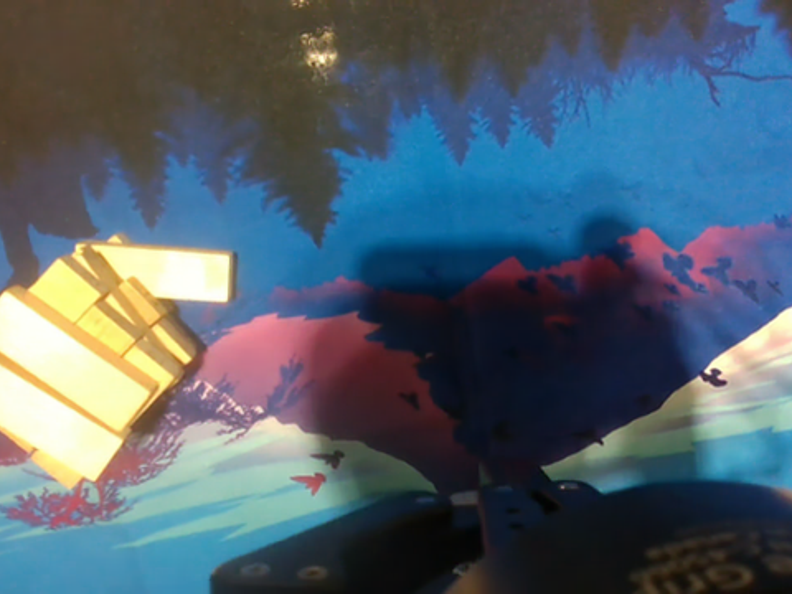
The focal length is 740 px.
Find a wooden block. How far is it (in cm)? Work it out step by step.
Position in the image: (55, 352)
Edge pixels: (47, 384), (85, 332)
Apparent size = sqrt((85 - 47)^2 + (384 - 332)^2) = 64 px
Physical size: about 2.8 cm
Distance = focal length * physical size / apparent size = 740 * 2.8 / 64 = 32.4 cm
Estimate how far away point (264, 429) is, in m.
0.43
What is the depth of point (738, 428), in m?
0.45
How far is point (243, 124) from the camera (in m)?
0.40
